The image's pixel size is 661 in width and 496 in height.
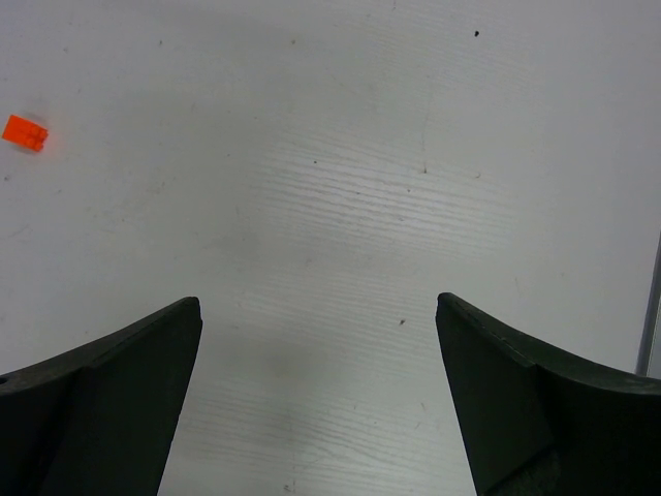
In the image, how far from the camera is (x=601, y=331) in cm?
28.3

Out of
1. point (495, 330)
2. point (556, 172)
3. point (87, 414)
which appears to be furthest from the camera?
point (556, 172)

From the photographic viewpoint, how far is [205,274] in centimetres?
26.3

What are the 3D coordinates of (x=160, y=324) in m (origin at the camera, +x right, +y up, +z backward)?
(-0.048, -0.021, -0.114)

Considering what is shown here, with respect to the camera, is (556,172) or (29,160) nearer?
(29,160)

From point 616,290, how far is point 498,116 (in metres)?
0.149

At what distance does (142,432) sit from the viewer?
0.102 metres

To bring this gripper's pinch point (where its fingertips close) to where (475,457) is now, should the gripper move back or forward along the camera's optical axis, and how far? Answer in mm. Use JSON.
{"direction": "back", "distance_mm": 39}

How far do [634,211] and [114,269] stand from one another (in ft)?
1.178

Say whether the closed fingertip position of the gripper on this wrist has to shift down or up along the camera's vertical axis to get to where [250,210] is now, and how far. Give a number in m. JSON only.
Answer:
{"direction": "up", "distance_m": 0.046}

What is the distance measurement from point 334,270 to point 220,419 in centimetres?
12.1

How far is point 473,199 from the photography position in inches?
10.98

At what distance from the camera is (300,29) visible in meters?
0.273

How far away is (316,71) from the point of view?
27.3 cm

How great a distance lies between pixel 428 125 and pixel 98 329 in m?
0.254

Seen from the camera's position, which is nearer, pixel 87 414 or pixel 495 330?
pixel 87 414

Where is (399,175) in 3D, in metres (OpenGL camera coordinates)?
(0.045, 0.051, -0.275)

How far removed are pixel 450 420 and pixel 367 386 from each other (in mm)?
62

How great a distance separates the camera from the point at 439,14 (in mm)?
281

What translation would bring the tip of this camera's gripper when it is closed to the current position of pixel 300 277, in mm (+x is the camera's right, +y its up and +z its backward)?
(-16, 2, -119)

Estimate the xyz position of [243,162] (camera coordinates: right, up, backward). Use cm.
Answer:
(-5.9, 5.8, -26.7)

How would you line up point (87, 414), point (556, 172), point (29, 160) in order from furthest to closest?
point (556, 172) > point (29, 160) > point (87, 414)

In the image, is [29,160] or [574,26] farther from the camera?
[574,26]

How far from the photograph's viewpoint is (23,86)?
0.848 ft

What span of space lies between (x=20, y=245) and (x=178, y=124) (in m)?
0.125

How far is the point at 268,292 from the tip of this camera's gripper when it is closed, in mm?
123

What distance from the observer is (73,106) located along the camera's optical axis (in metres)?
0.260
